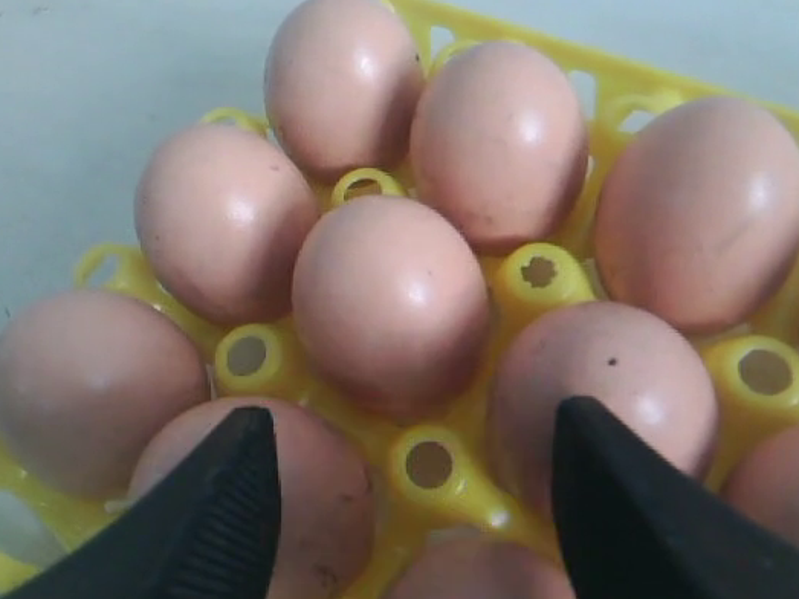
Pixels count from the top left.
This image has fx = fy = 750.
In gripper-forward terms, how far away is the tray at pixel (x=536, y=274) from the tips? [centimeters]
Something like 5.1 cm.

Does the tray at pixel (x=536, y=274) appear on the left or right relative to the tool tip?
I'm going with right.

